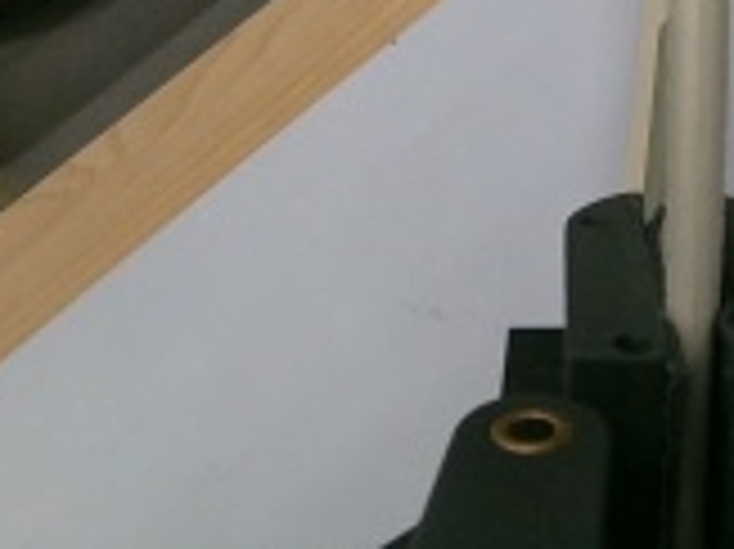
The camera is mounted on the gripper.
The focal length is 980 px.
[INFO] the point at (637, 447) z-depth: 7.9 centimetres
[INFO] nearest to cam (the point at (2, 227)|the point at (398, 506)): The point at (398, 506)
[INFO] camera-nearest of the point at (565, 429) and the point at (389, 173): The point at (565, 429)
